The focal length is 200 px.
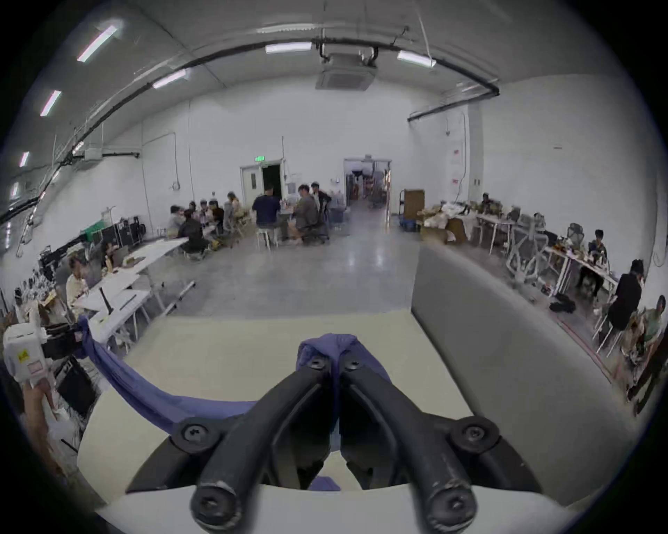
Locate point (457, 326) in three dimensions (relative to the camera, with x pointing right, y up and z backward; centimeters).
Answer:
(55.1, -26.3, -74.6)

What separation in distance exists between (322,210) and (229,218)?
2.262 meters

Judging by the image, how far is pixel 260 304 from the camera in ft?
7.211

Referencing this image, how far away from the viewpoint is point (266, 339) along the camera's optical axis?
1053 millimetres

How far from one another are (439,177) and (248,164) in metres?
7.014

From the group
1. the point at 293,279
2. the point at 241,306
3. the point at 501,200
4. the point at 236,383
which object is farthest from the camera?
the point at 501,200

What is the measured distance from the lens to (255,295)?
2389 mm

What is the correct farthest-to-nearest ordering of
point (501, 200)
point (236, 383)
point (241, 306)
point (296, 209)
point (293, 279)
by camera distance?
point (501, 200)
point (296, 209)
point (293, 279)
point (241, 306)
point (236, 383)

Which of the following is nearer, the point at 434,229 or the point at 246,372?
the point at 246,372

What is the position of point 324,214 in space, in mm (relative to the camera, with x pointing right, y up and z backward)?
(-232, 1341, -4901)

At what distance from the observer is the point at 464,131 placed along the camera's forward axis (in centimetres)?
481.8

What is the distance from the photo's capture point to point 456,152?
5590 mm

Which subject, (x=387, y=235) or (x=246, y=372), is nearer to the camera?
(x=246, y=372)

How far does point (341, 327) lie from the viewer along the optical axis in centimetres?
113.8

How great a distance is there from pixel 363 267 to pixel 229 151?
5976 mm

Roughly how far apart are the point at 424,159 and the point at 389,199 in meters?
2.151

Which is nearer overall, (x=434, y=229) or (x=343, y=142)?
(x=434, y=229)

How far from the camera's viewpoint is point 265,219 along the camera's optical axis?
11.850ft

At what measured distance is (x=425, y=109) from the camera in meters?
5.112

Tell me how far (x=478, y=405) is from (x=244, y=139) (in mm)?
7570

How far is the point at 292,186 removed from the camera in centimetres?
610.2

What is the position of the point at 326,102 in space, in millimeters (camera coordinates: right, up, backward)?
(-255, 5446, -5038)

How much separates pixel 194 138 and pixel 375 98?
6461 millimetres
